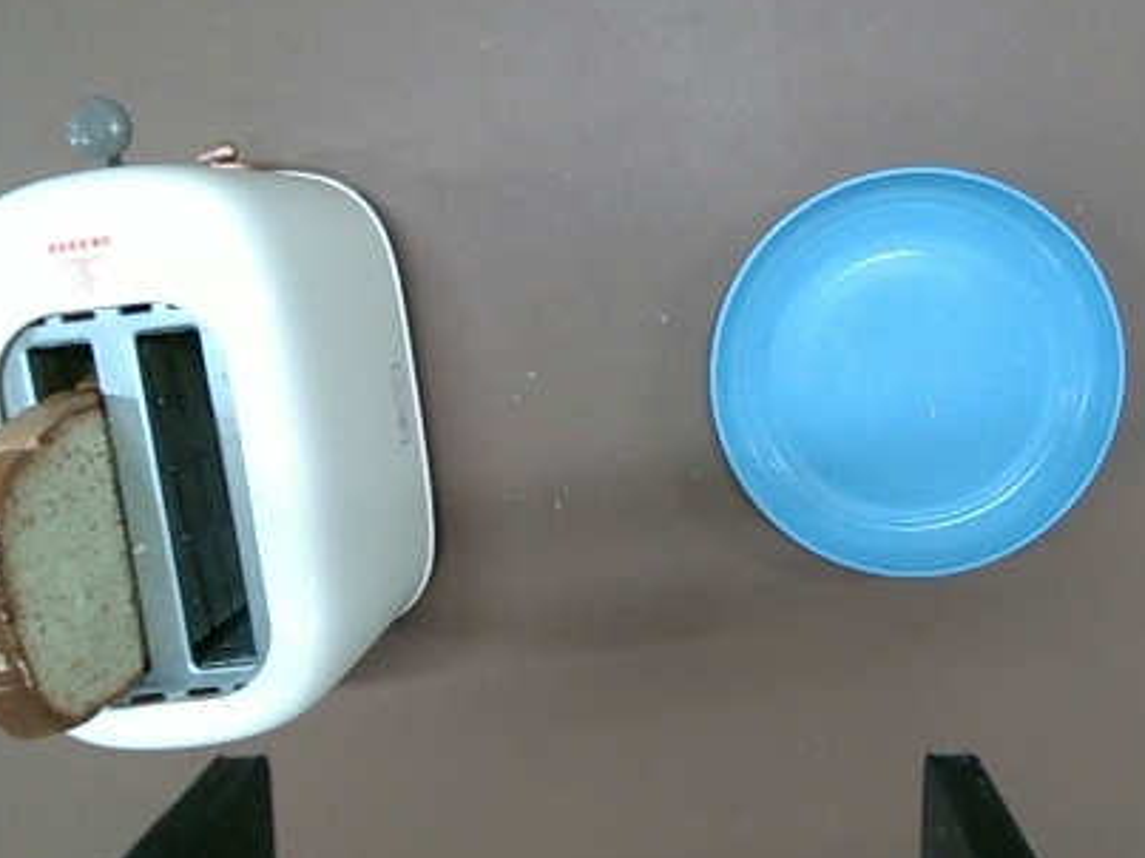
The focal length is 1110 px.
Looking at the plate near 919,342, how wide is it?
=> I'd estimate 19.9 centimeters.
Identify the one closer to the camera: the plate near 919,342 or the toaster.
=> That would be the toaster.
